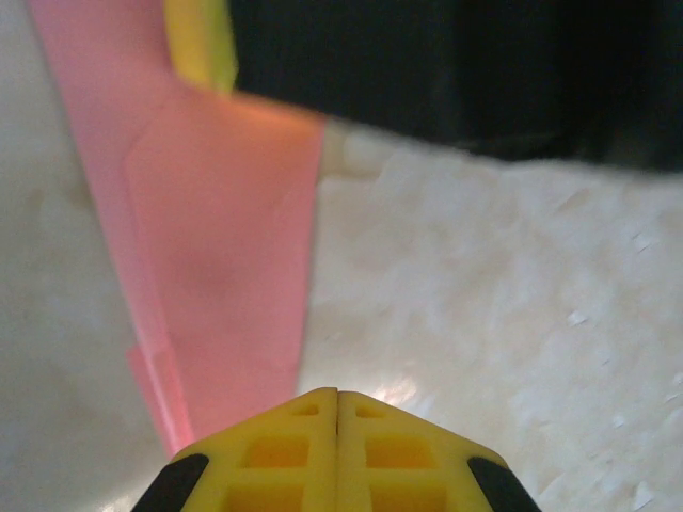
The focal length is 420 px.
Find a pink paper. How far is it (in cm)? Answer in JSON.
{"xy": [203, 178], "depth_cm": 10.5}
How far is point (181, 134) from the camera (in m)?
0.103
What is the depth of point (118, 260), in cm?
9.8
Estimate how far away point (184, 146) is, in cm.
10.3
